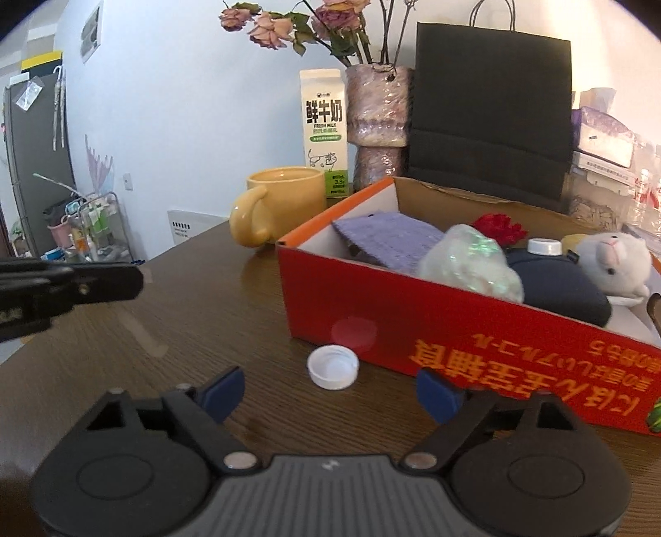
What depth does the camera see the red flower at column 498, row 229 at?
22.8 cm

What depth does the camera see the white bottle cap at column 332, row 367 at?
18.2 cm

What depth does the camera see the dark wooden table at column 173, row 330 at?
22.6 cm

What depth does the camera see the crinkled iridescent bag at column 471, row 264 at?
14.9 cm

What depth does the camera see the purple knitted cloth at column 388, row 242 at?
22.0 cm

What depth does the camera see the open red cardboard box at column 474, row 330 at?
14.2 cm

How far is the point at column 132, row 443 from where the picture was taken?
5.2 cm

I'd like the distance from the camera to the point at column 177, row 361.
19.8 cm

